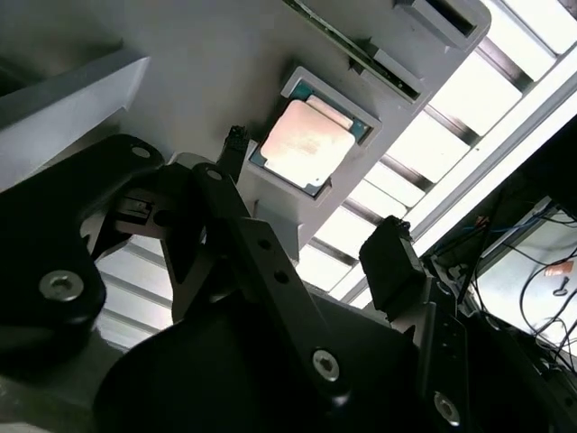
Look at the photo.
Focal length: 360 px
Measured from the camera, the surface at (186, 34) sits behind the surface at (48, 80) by 5.8 centimetres.
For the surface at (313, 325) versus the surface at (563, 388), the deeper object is the surface at (563, 388).
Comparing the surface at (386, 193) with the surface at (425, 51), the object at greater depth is the surface at (386, 193).
